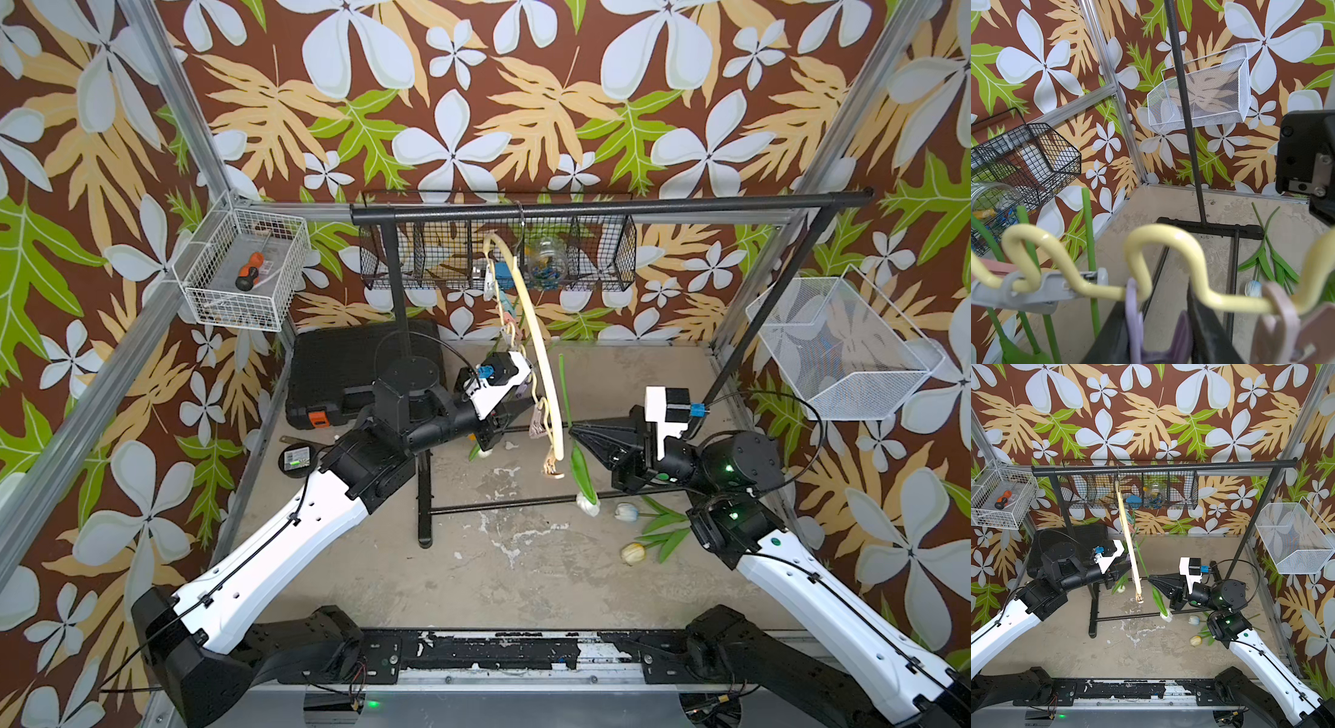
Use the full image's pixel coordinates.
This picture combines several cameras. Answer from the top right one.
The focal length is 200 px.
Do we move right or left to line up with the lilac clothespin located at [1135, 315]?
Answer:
Going by the photo, left.
